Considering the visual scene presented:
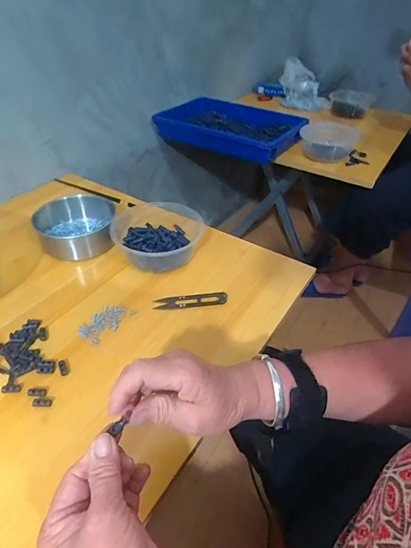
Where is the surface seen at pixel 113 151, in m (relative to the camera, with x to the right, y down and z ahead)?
(-0.213, -0.284, 0.804)

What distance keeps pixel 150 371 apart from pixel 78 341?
8.17 inches

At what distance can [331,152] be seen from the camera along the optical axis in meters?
0.745

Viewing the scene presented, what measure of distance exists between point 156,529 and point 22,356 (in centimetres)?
46.3

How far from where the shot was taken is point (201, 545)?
646mm

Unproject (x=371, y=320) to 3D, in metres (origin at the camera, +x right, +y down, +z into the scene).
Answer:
(0.506, 0.142, 1.054)

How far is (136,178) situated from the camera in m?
0.893

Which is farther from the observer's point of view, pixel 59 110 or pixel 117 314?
pixel 59 110

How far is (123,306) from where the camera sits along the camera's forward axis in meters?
0.473

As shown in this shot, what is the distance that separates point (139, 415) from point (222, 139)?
0.660 metres

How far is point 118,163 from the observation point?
0.827 meters

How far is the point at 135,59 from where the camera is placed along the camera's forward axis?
0.739 metres

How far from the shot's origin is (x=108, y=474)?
226mm

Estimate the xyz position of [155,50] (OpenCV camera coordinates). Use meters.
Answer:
(-0.109, -0.491, 0.760)

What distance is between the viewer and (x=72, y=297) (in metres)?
0.480

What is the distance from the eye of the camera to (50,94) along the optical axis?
0.632 meters

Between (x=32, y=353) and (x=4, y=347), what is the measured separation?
0.039 m

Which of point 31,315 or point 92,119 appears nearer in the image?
point 31,315

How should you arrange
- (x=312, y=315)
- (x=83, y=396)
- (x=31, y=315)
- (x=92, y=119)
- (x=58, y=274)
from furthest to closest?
(x=312, y=315)
(x=92, y=119)
(x=58, y=274)
(x=31, y=315)
(x=83, y=396)

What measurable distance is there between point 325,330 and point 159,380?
3.072ft

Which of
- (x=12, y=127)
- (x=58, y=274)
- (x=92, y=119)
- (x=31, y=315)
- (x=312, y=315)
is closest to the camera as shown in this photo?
(x=31, y=315)

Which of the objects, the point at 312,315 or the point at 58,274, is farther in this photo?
the point at 312,315

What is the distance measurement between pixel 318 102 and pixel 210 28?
34.2 centimetres
